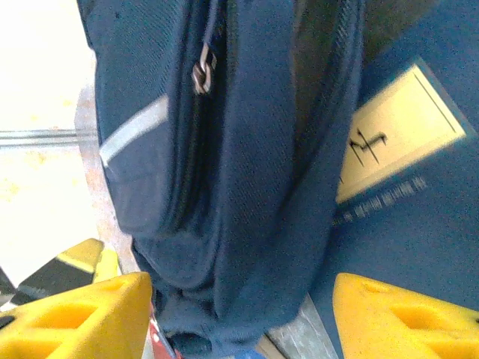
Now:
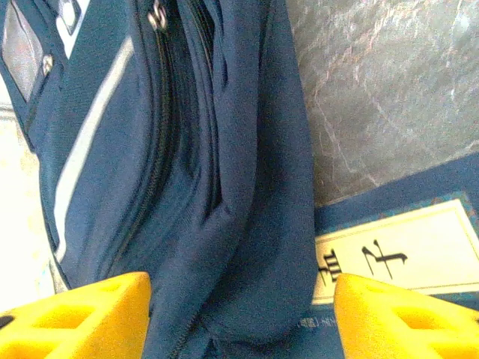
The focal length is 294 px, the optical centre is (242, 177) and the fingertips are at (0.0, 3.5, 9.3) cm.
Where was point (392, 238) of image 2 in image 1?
[370, 122]
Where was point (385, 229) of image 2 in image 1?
[363, 117]
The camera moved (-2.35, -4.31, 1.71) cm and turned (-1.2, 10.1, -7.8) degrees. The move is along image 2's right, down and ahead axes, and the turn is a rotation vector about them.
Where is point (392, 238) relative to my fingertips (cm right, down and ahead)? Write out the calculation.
Same point in image 1: (370, 122)
Lens distortion: small
Without the rotation = (370, 122) rotated by (1.2, -10.1, 7.8) degrees = (319, 133)
Disparity in y = 133 − 238 = -105 px
Pixels from centre = 133 − 177 = -44 px
Depth = (focal length × move down − pixels from centre × move ahead) / disparity = (294 × (-4.31) − (-44) × 1.71) / (-105) = (-1267.14 − (-75.24)) / (-105) = -1191.9 / (-105) = 11.4 cm
Right of the camera = (x − centre x) × depth / focal length = (392 − 242) × 11.4 / 294 = 5.8 cm
Down from the camera = (y − centre y) × depth / focal length = (238 − 177) × 11.4 / 294 = 2.4 cm
Offset = (right, down, depth) − fingertips = (5.8, 2.4, 11.4) − (0.0, 3.5, 9.3) = (5.8, -1.1, 2.1) cm
Between the fingers? no
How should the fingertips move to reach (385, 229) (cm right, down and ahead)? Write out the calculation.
Same point in image 1: (363, 117)
Lens distortion: small
Without the rotation = (363, 117) rotated by (1.2, -10.1, 7.8) degrees = (313, 127)
Disparity in y = 127 − 229 = -102 px
Pixels from centre = 127 − 177 = -50 px
Depth = (focal length × move down − pixels from centre × move ahead) / disparity = (294 × (-4.31) − (-50) × 1.71) / (-102) = (-1267.14 − (-85.5)) / (-102) = -1181.64 / (-102) = 11.6 cm
Right of the camera = (x − centre x) × depth / focal length = (385 − 242) × 11.6 / 294 = 5.6 cm
Down from the camera = (y − centre y) × depth / focal length = (229 − 177) × 11.6 / 294 = 2.1 cm
Offset = (right, down, depth) − fingertips = (5.6, 2.1, 11.6) − (0.0, 3.5, 9.3) = (5.6, -1.4, 2.3) cm
Between the fingers? no
